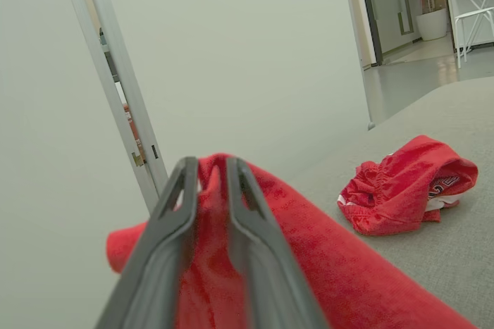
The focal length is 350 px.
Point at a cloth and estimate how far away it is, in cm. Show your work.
Pixel: (396, 193)
Opposite edges: (392, 154), (424, 221)
Size in the image = √((424 - 392)² + (221 - 154)²) = 74 px
Real size ≈ 9.7 cm
Distance from the camera = focal length · real size / size in the image = 350 · 9.7 / 74 = 45.9 cm
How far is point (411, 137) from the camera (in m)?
0.75
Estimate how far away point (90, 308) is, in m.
0.77
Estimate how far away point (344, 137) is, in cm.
129.7
